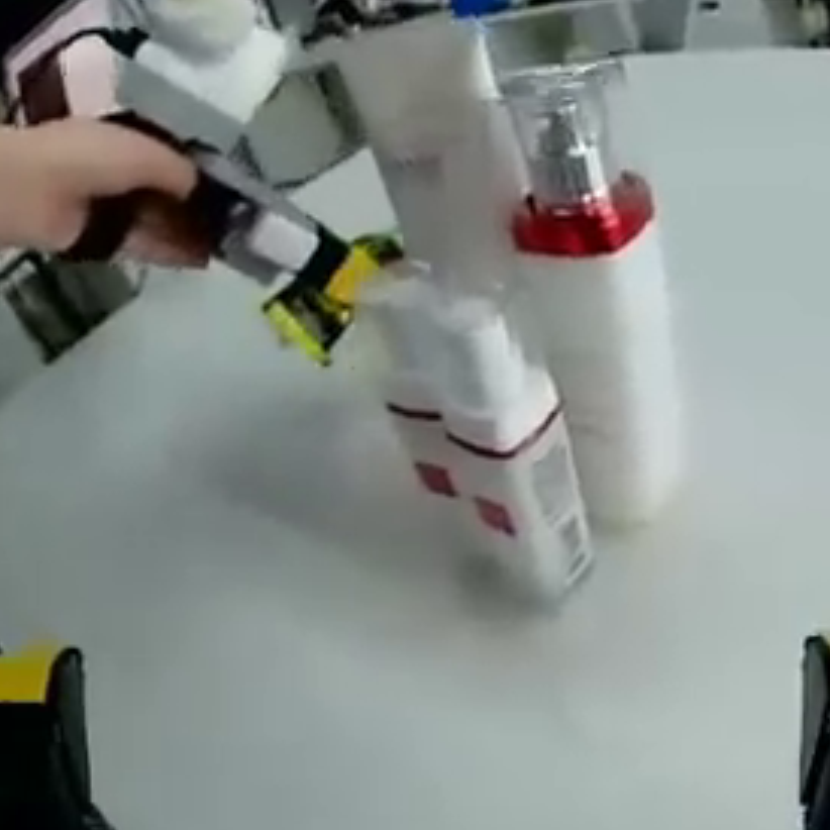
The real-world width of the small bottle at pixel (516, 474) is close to 0.03 meters.
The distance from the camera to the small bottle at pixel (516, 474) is 0.18 meters.
